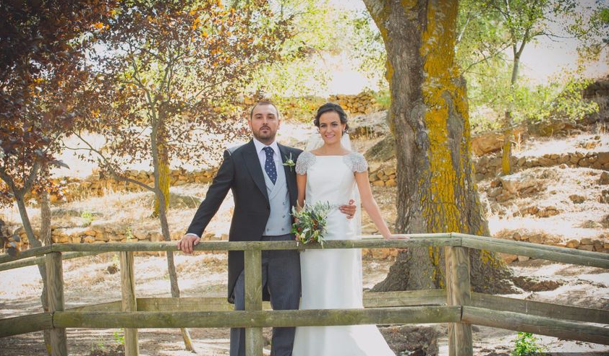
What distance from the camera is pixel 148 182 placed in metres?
16.1

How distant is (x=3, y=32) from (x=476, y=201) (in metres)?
5.70

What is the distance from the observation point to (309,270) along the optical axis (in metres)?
4.31

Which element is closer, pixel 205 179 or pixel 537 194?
pixel 537 194

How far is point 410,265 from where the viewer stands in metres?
7.17

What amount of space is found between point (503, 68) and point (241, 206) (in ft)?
40.2

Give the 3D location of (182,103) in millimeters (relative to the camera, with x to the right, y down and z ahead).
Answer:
(-1462, -894, 6483)

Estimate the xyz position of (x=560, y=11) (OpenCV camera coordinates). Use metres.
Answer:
(5.84, -3.82, 12.53)

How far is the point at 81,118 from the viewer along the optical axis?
6133 millimetres

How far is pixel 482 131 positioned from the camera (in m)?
14.7

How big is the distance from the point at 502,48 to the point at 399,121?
8.62 m

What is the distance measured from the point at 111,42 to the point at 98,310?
3.02 m

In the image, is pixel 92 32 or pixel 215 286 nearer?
pixel 92 32

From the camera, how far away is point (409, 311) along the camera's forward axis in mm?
3887

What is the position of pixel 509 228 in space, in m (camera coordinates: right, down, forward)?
(3.95, 0.97, 10.58)

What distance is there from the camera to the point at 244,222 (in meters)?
4.09

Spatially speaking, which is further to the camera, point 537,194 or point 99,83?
point 537,194

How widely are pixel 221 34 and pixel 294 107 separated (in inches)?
304

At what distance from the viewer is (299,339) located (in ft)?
13.9

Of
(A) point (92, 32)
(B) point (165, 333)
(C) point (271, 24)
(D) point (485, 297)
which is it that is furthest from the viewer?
(C) point (271, 24)

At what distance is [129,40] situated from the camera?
6117 mm

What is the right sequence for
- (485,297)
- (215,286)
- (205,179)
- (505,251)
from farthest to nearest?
(205,179), (215,286), (485,297), (505,251)

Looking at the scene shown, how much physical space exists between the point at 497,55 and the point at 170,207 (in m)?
9.30
